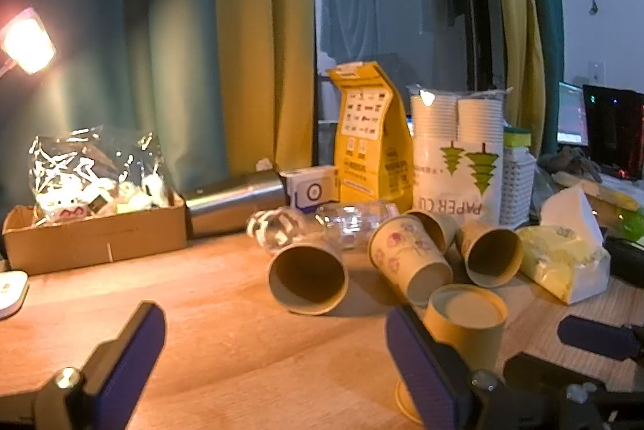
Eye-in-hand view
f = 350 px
- Which side edge of the image is the cardboard box at pixel (86, 242) not close to, right or left?
(1) right (2) left
- (1) right
- Is it true that the cardboard box at pixel (86, 242) is anywhere but the right half of the image?
(1) yes (2) no
- (1) yes
